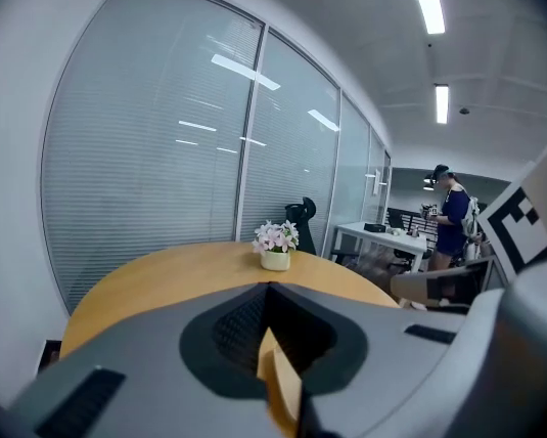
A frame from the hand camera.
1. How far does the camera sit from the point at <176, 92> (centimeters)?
54.3 cm.
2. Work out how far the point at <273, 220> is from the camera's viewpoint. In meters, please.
I'd estimate 1.127 m.
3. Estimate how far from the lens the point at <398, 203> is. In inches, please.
138.2 in.
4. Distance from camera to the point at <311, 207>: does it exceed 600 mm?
Yes.
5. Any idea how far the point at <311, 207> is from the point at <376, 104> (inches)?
About 113.6 in apart.
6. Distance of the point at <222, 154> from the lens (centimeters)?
Approximately 78.8 cm.
